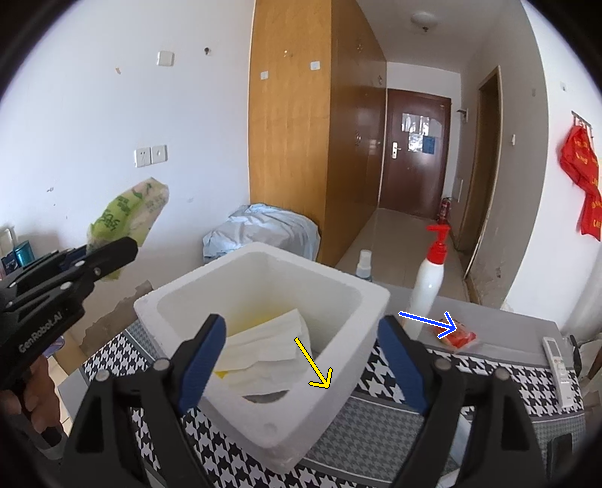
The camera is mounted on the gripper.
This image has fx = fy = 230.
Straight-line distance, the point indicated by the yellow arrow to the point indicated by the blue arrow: 13 inches.
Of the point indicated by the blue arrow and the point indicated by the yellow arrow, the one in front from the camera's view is the point indicated by the yellow arrow.
